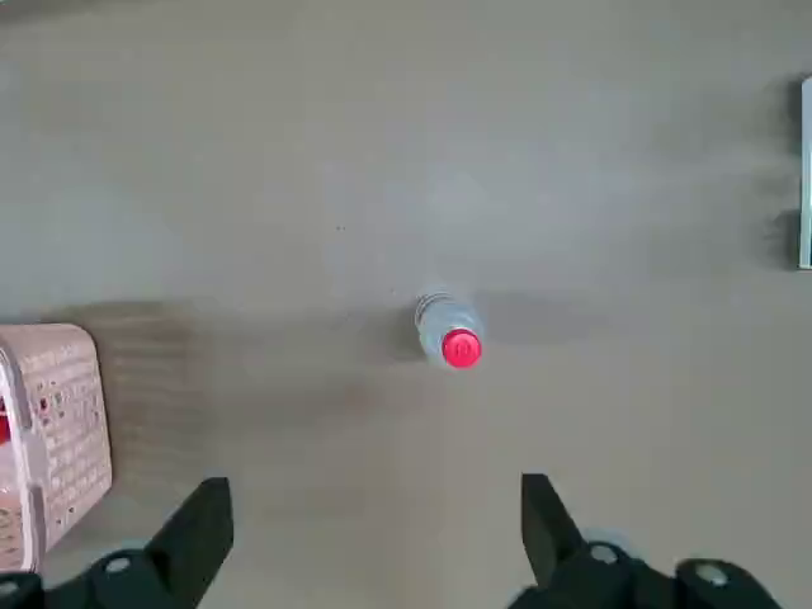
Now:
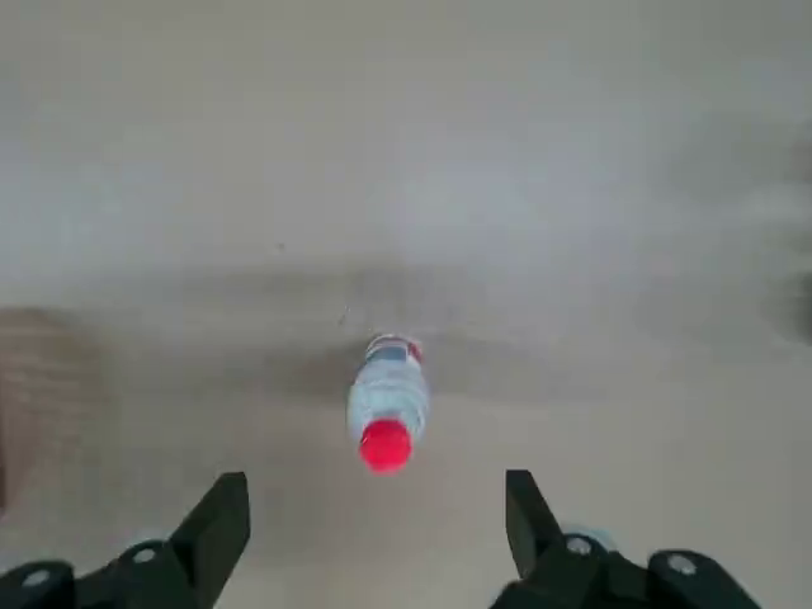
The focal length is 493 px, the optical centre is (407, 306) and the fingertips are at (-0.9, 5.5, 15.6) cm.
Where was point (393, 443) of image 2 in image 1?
[467, 344]
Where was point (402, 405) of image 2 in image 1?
[468, 323]
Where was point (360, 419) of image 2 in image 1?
[435, 338]
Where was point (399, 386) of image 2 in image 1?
[459, 311]
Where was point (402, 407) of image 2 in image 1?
[469, 324]
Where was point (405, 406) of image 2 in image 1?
[470, 324]
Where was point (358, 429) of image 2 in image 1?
[434, 346]
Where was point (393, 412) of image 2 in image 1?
[461, 326]
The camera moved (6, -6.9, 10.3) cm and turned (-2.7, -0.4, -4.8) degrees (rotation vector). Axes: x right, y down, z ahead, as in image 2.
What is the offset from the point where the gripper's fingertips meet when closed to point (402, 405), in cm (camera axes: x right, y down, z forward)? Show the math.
Match in image 1: (468, 323)
Lens distortion: small
Corrected for the turn = (468, 323) rotated by (2.7, 0.4, 4.8) degrees = (471, 305)
Disparity in y = 305 − 405 = -100 px
Pixels from centre = 305 − 306 = -1 px
Depth = (focal length × move down − pixels from centre × move ahead) / disparity = (493 × (-6.9) − (-1) × 10.3) / (-100) = (-3401.7 − (-10.3)) / (-100) = -3391.4 / (-100) = 33.9 cm
Right of the camera = (x − centre x) × depth / focal length = (402 − 407) × 33.9 / 493 = -0.3 cm
Down from the camera = (y − centre y) × depth / focal length = (405 − 306) × 33.9 / 493 = 6.8 cm
Offset = (right, down, depth) − fingertips = (-0.3, 6.8, 33.9) − (-0.9, 5.5, 15.6) = (0.6, 1.3, 18.3) cm
Is that point where the fingertips would close? no
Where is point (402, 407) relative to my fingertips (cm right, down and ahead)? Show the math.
Match in image 1: (469, 324)
Lens distortion: small
Corrected for the turn = (469, 324) rotated by (2.7, 0.4, 4.8) degrees = (472, 306)
Disparity in y = 306 − 407 = -101 px
Pixels from centre = 306 − 306 = 0 px
Depth = (focal length × move down − pixels from centre × move ahead) / disparity = (493 × (-6.9) − 0 × 10.3) / (-101) = (-3401.7 − 0) / (-101) = -3401.7 / (-101) = 33.7 cm
Right of the camera = (x − centre x) × depth / focal length = (402 − 407) × 33.7 / 493 = -0.3 cm
Down from the camera = (y − centre y) × depth / focal length = (407 − 306) × 33.7 / 493 = 6.9 cm
Offset = (right, down, depth) − fingertips = (-0.3, 6.9, 33.7) − (-0.9, 5.5, 15.6) = (0.6, 1.4, 18.1) cm
Is that point where the fingertips would close? no
